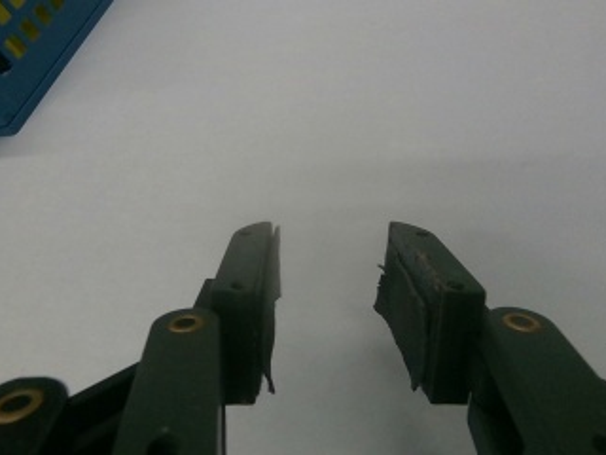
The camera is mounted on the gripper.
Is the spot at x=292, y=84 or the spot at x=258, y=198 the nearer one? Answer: The spot at x=258, y=198 is closer to the camera.
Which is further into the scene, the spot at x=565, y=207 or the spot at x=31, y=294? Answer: The spot at x=31, y=294 sits farther back.
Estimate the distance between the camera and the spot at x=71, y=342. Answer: It's about 0.156 meters away.
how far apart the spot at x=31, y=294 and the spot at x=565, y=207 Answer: That's roughly 0.209 meters.
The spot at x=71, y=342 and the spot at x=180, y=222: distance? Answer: roughly 0.062 meters
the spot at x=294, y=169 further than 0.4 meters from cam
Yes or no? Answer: no
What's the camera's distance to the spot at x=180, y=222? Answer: The spot at x=180, y=222 sits about 0.173 meters away.
